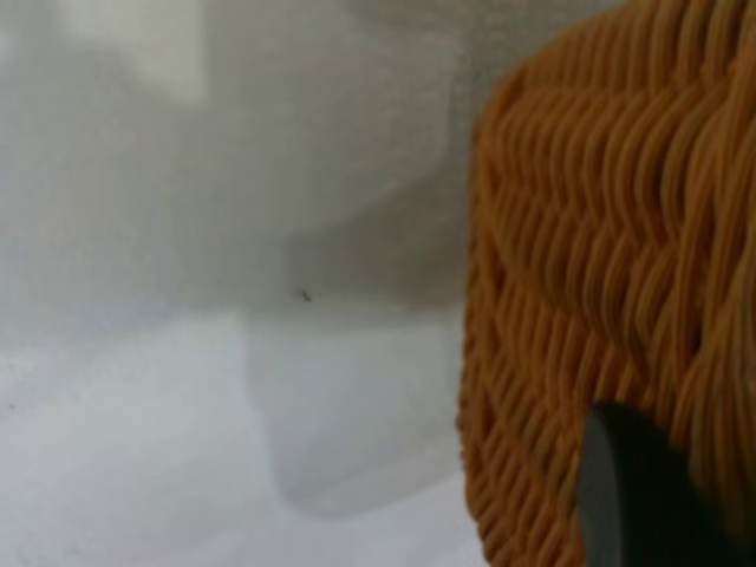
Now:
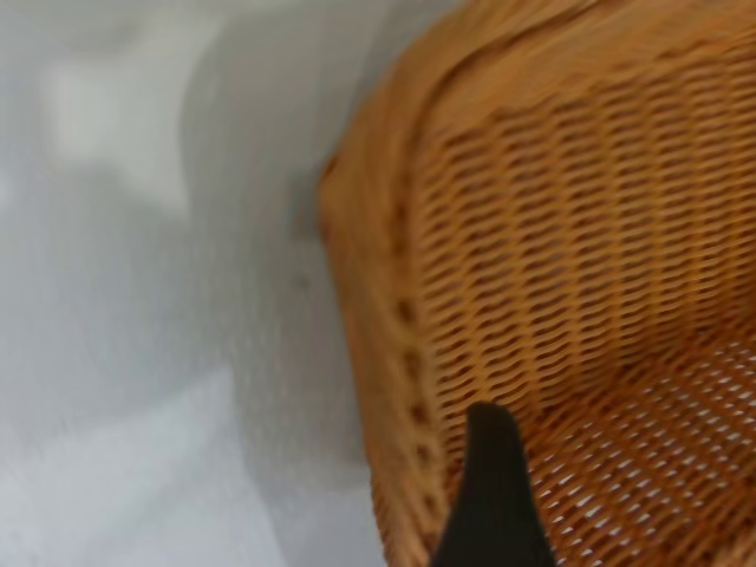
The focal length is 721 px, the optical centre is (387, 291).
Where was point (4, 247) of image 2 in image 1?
[21, 163]
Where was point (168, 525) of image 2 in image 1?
[77, 512]
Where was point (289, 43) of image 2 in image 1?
[377, 62]
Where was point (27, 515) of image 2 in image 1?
out of view
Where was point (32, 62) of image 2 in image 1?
out of view
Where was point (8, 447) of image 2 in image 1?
out of view
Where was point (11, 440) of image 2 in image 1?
out of view
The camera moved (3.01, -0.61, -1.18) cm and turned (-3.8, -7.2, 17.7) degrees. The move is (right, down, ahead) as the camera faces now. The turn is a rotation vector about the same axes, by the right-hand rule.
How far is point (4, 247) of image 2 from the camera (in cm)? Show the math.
Match in image 1: (21, 163)
Lens distortion: small
With the camera's turn undone = (21, 163) rotated by (3.8, 7.2, -17.7) degrees = (98, 221)
Parallax in x = 98 − 4 = 94 px
Pixels from centre = 98 − 387 = -289 px
Depth = (focal length × move right − pixels from centre × move ahead) / parallax = (721 × 3.01 − (-289) × (-1.18)) / 94 = (2170.21 − 341.02) / 94 = 1829.19 / 94 = 19.5 cm
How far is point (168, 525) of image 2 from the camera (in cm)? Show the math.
Match in image 1: (77, 512)
Lens distortion: small
With the camera's turn undone = (77, 512) rotated by (3.8, 7.2, -17.7) degrees = (252, 519)
Parallax in x = 252 − 168 = 84 px
Pixels from centre = 252 − 387 = -135 px
Depth = (focal length × move right − pixels from centre × move ahead) / parallax = (721 × 3.01 − (-135) × (-1.18)) / 84 = (2170.21 − 159.3) / 84 = 2010.91 / 84 = 23.9 cm
